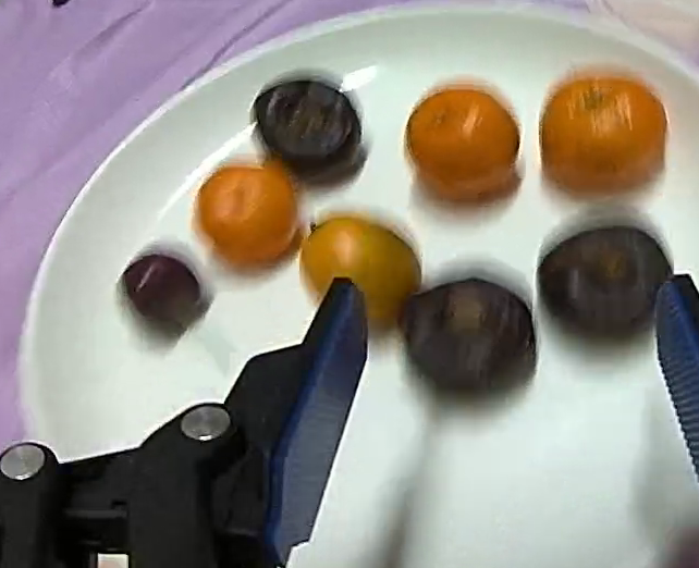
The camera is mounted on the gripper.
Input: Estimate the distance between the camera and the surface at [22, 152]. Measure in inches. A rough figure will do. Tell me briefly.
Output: The camera is 14 inches from the surface at [22, 152].
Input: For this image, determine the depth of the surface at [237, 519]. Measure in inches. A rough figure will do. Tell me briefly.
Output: It's roughly 3 inches from the lens.
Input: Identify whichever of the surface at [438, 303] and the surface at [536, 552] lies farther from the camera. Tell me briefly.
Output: The surface at [438, 303] sits farther back.
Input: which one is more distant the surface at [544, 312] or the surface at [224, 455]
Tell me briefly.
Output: The surface at [544, 312] is more distant.
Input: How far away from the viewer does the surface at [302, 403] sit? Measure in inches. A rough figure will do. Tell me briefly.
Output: Approximately 4 inches.
